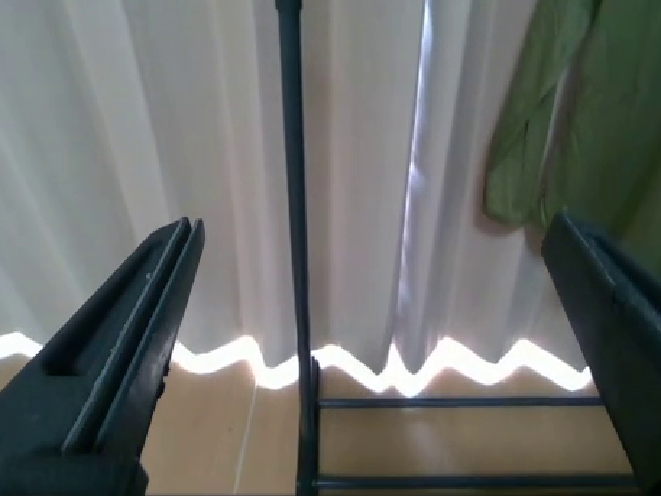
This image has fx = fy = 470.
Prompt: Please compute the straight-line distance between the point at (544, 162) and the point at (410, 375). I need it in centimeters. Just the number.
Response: 54.1

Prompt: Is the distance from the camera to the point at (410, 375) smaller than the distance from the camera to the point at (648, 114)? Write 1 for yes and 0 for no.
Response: 0

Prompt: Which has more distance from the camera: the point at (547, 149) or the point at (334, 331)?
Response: point at (334, 331)

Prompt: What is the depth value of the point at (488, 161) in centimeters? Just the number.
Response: 75.8

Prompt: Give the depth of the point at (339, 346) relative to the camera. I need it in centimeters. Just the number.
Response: 108.3

